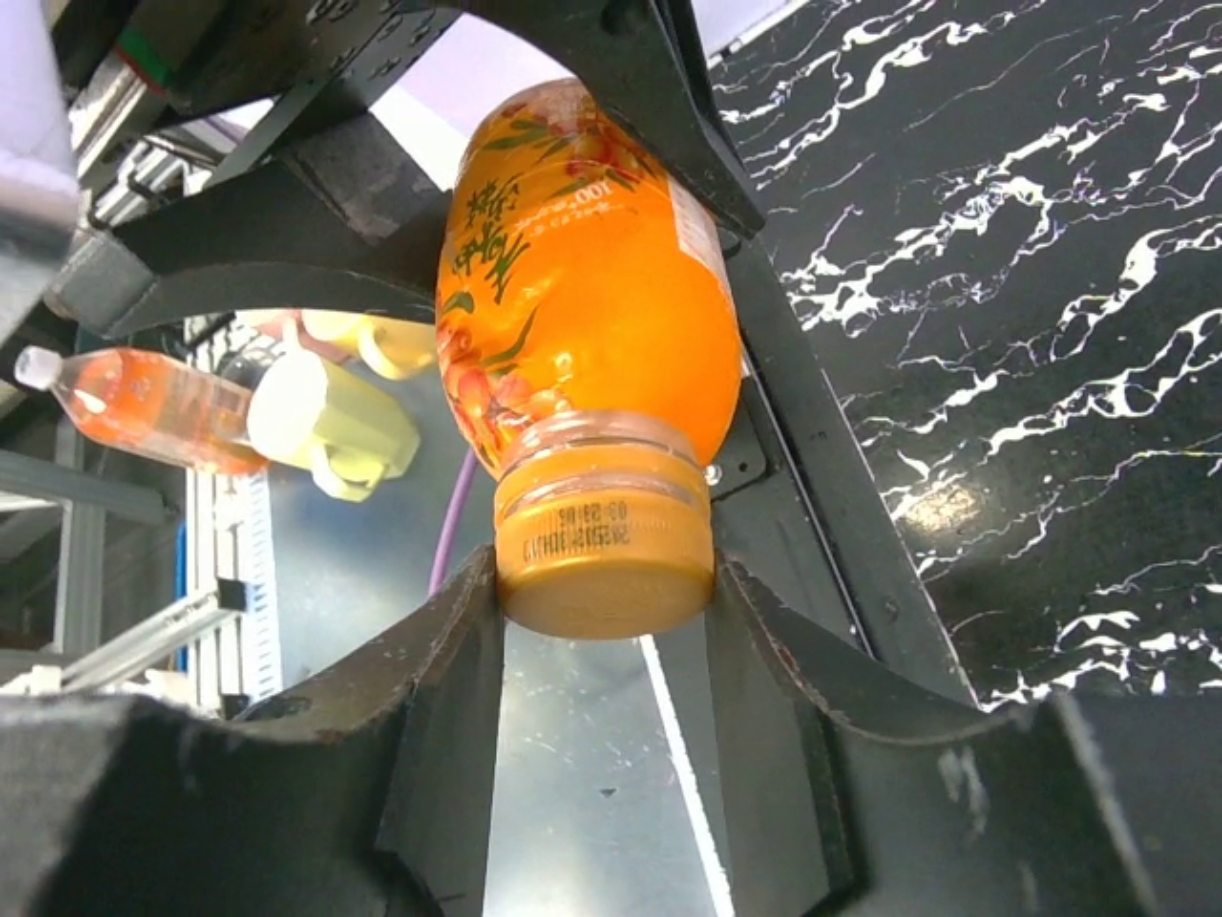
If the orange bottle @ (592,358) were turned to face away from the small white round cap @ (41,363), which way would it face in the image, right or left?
Right

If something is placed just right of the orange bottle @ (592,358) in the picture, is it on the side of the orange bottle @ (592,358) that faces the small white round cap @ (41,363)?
No

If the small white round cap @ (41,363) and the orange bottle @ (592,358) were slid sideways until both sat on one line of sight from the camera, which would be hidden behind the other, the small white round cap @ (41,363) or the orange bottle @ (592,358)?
The small white round cap

